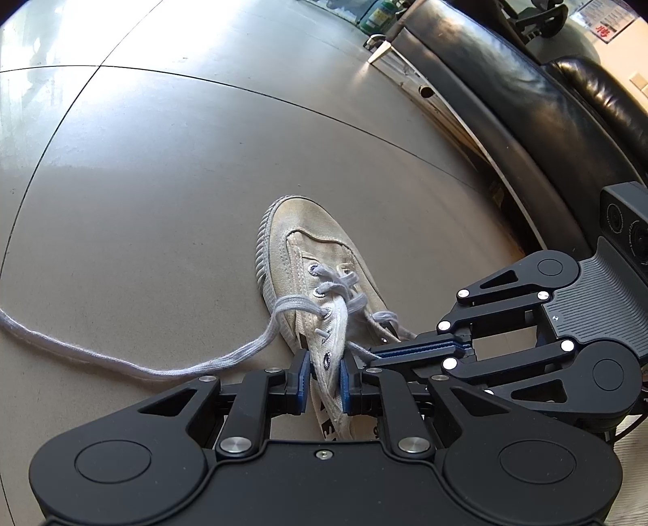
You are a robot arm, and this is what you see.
Okay, pixel (529,148) versus pixel (229,431): which one's closer to the camera?
The closer one is pixel (229,431).
Okay, pixel (102,257) versus pixel (436,159): which one's closer to the camera?
The closer one is pixel (102,257).
Okay, pixel (103,404) versus pixel (390,279): which one's closer to the camera?
The closer one is pixel (103,404).
